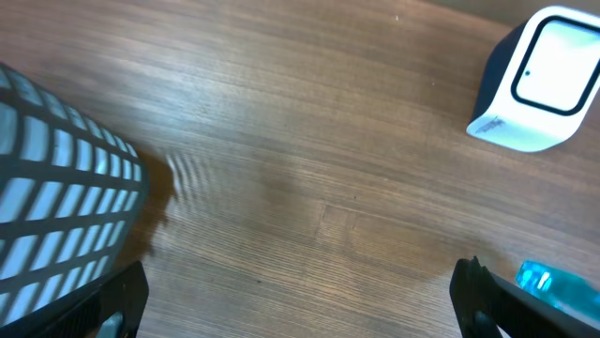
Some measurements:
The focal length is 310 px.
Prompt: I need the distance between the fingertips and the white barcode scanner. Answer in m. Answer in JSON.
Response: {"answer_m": 0.331}

